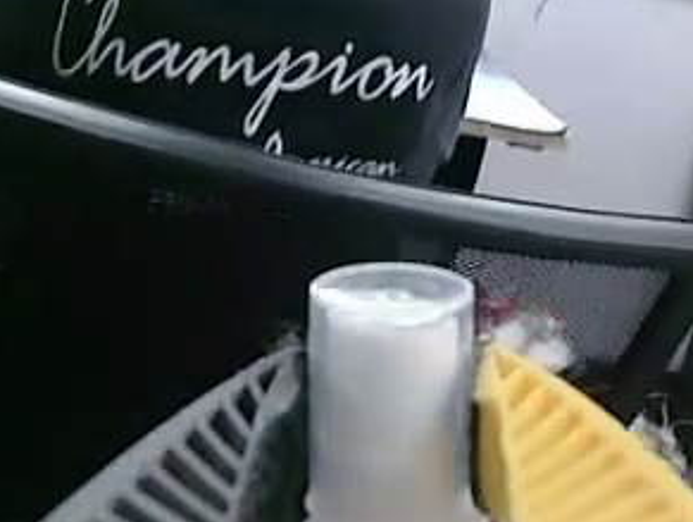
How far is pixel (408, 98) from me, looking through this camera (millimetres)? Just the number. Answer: 793
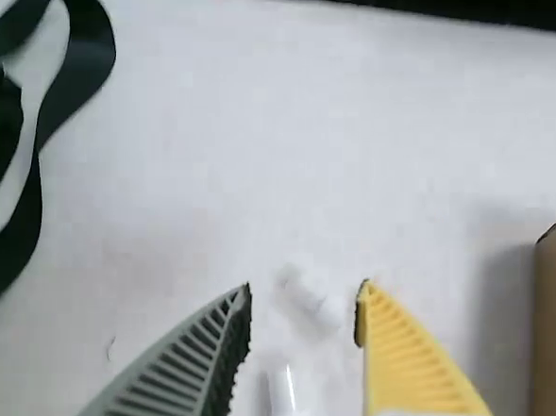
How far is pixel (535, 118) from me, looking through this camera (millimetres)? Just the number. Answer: 315
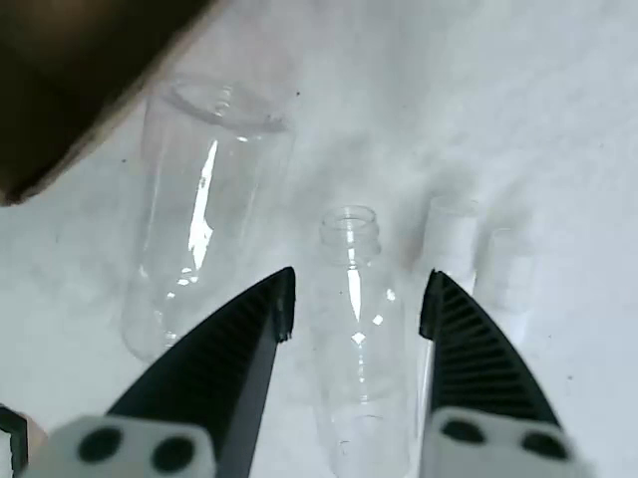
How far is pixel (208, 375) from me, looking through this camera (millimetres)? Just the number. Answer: 95
